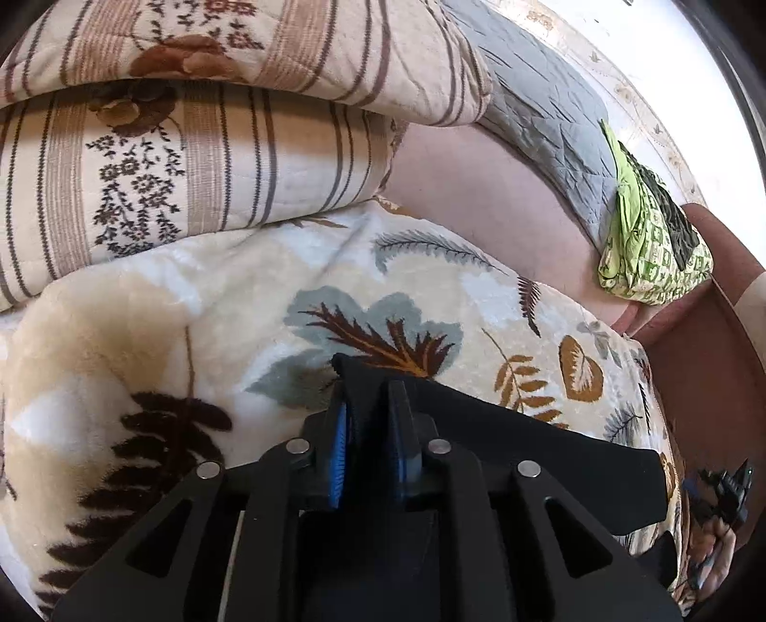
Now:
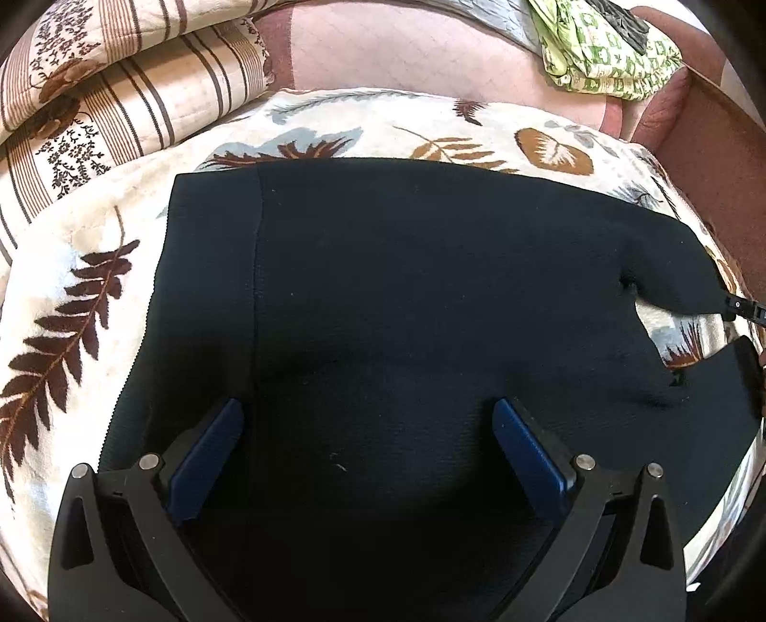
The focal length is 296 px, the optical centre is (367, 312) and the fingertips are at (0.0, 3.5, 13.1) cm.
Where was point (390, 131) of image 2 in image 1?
[481, 338]
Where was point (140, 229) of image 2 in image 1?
[218, 384]
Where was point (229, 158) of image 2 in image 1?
[340, 323]
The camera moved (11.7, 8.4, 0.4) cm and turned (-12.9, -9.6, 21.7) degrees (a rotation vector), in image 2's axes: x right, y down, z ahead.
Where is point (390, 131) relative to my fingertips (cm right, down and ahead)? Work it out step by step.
Same point in image 1: (481, 338)
Lens distortion: large, but it has little effect on this depth
Without the rotation = (481, 338) rotated by (12.9, 9.6, -21.7) degrees = (534, 213)
Disparity in x = 534 − 390 = 144 px
Pixels from centre = 534 − 367 = 167 px
Depth = (focal length × move right − pixels from centre × move ahead) ÷ disparity = (296 × 11.7 − 167 × 0.4) ÷ 144 = (3463.2 − 66.8) ÷ 144 = 3396.4 ÷ 144 = 23.6 cm
Right of the camera ≈ 2.1 cm
Down from the camera ≈ -16.8 cm
Offset = (right, down, depth) − fingertips = (2.1, -16.8, 23.6) − (0.0, 3.5, 13.1) = (2.1, -20.3, 10.5) cm
Between the fingers? no
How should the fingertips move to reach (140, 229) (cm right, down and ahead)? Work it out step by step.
Same point in image 1: (218, 384)
Lens distortion: too large to triangulate
Estimated depth ≈ 14.7 cm
Right of the camera ≈ -15.0 cm
Down from the camera ≈ -5.5 cm
Offset = (right, down, depth) − fingertips = (-15.0, -5.5, 14.7) − (0.0, 3.5, 13.1) = (-15.0, -9.0, 1.6) cm
Between the fingers? no
